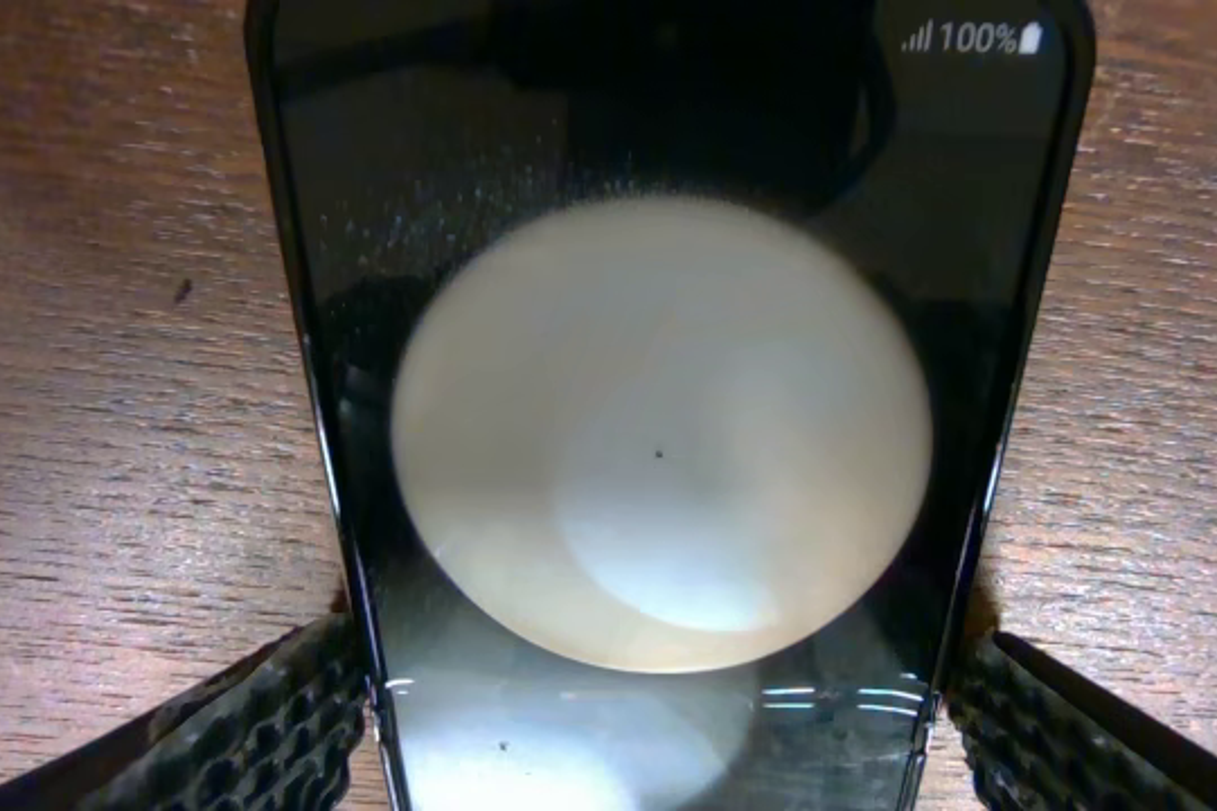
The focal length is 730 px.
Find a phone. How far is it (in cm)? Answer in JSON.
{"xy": [659, 269], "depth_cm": 6.9}
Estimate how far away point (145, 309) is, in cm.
7.9
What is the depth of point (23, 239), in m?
0.076
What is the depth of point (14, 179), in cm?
7.3
